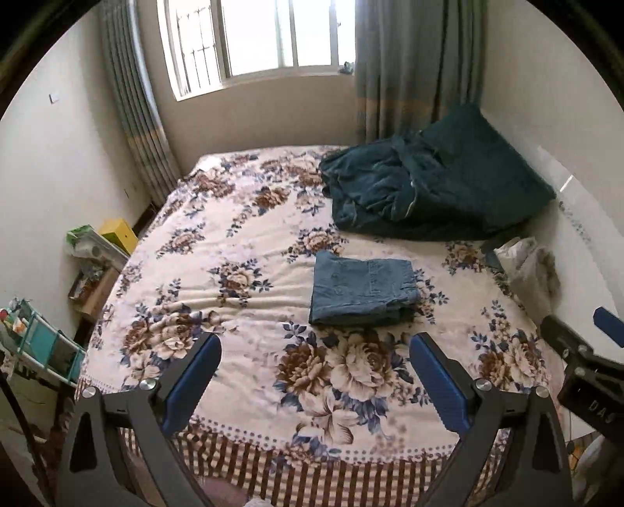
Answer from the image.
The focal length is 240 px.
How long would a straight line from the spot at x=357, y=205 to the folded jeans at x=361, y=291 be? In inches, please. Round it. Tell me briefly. The distance from the spot at x=357, y=205 to the folded jeans at x=361, y=291 is 16 inches.
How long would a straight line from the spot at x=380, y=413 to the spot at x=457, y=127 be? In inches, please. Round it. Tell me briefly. The distance from the spot at x=380, y=413 to the spot at x=457, y=127 is 48 inches.
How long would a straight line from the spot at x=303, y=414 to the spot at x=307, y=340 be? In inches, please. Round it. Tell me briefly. The distance from the spot at x=303, y=414 to the spot at x=307, y=340 is 8 inches.
